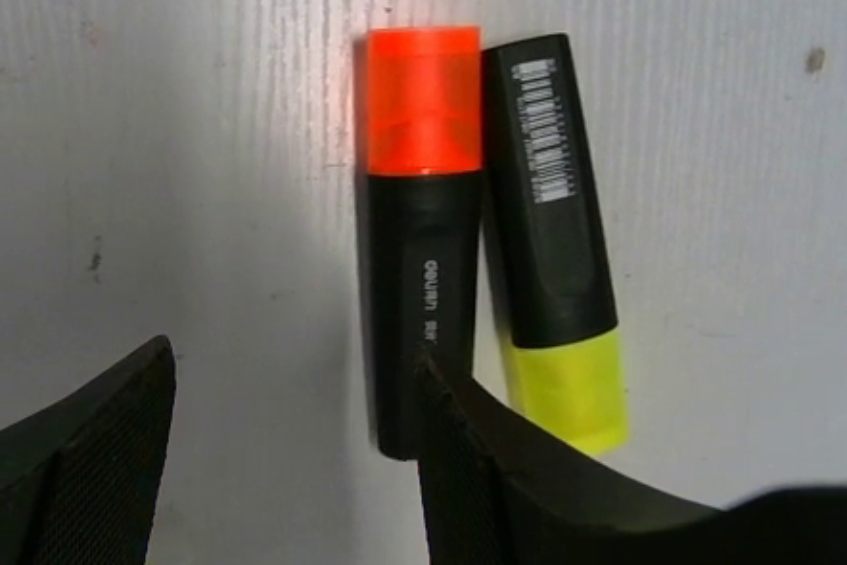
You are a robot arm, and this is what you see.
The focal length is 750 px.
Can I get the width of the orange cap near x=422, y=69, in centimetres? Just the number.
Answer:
2.5
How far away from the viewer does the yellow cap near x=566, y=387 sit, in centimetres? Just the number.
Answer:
18.7
